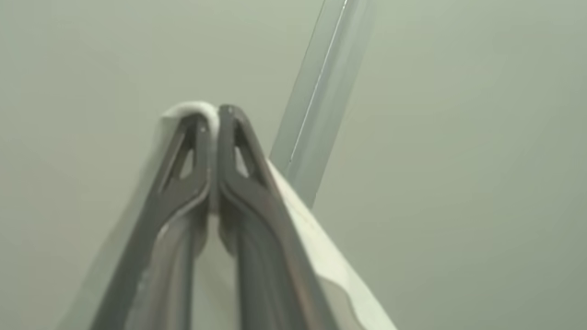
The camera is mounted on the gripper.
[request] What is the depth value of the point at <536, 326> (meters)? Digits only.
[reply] 0.726
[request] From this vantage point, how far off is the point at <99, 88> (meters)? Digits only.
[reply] 0.378
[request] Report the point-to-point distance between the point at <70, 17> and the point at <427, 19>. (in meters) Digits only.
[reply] 0.398
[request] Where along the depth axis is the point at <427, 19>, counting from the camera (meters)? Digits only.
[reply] 0.544
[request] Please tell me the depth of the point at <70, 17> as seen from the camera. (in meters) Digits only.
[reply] 0.349
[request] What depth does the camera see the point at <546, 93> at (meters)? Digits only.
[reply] 0.669
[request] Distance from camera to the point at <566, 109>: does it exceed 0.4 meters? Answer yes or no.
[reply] yes
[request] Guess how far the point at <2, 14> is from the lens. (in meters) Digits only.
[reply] 0.319
